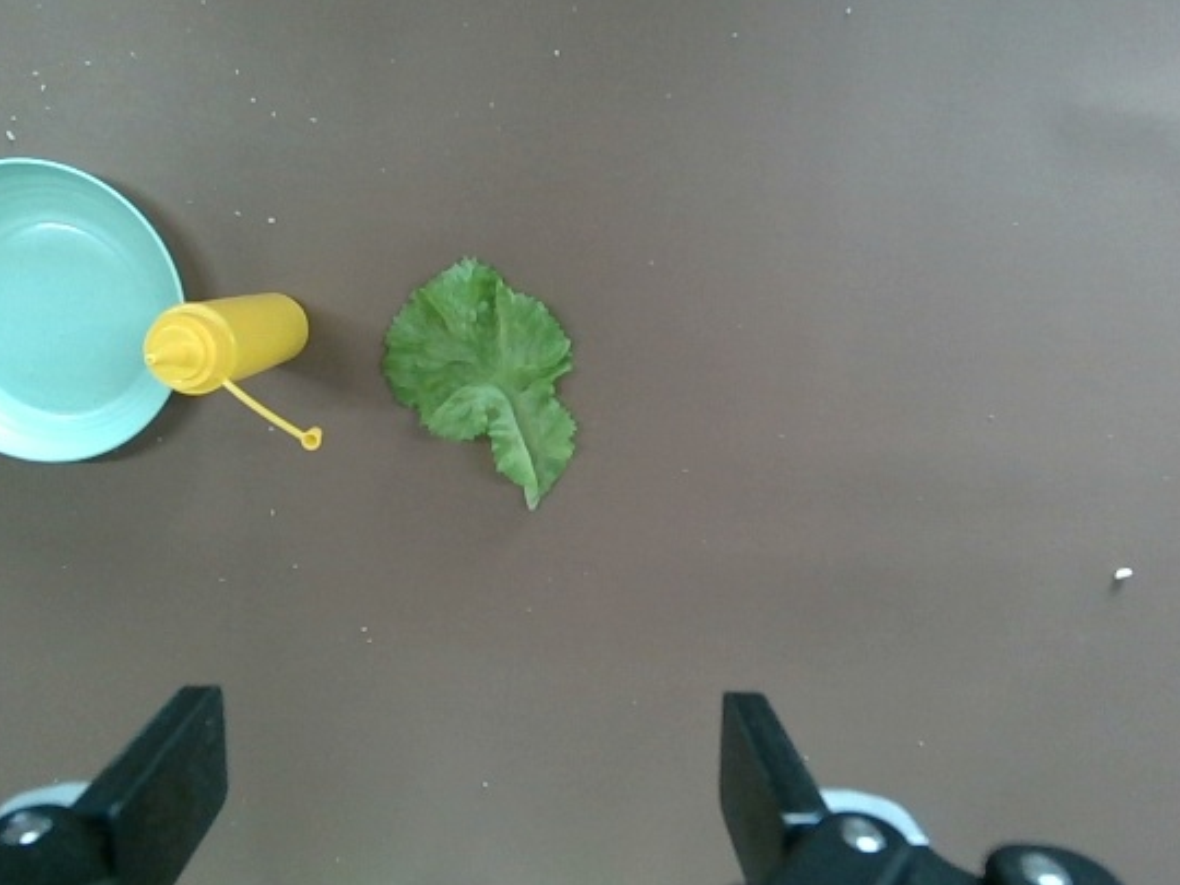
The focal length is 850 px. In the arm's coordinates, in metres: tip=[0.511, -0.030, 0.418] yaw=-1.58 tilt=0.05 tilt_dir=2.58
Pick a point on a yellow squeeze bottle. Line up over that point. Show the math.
Yellow squeeze bottle: at (204, 346)
Where the gripper would land: (530, 396)
Offset right in the image ≈ -0.161 m
Offset up in the image ≈ 0.049 m
Image right, in the arm's axes = (cos(yaw), sin(yaw)) = (cos(-1.58), sin(-1.58)) = (-0.009, -1.000)
Image up, in the arm's axes = (-sin(yaw), cos(yaw)) = (1.000, -0.009)
Move = offset right * image right + offset up * image up = -0.161 * (-0.009, -1.000) + 0.049 * (1.000, -0.009) = (0.050, 0.161) m
Target = tip + move = (0.511, -0.030) + (0.050, 0.161) = (0.561, 0.131) m
Length of the move = sqrt(0.050^2 + 0.161^2) = 0.169 m
Lined up before the move (within 0.02 m)? 0.169 >= 0.02, so no
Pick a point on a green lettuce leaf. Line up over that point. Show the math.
Green lettuce leaf: at (475, 350)
Where the gripper would land: (530, 396)
Offset right in the image ≈ -0.036 m
Offset up in the image ≈ 0.032 m
Image right, in the arm's axes = (cos(yaw), sin(yaw)) = (cos(-1.58), sin(-1.58)) = (-0.009, -1.000)
Image up, in the arm's axes = (-sin(yaw), cos(yaw)) = (1.000, -0.009)
Move = offset right * image right + offset up * image up = -0.036 * (-0.009, -1.000) + 0.032 * (1.000, -0.009) = (0.032, 0.036) m
Target = tip + move = (0.511, -0.030) + (0.032, 0.036) = (0.543, 0.006) m
Length of the move = sqrt(0.032^2 + 0.036^2) = 0.048 m
Lined up before the move (within 0.02 m)? 0.048 >= 0.02, so no
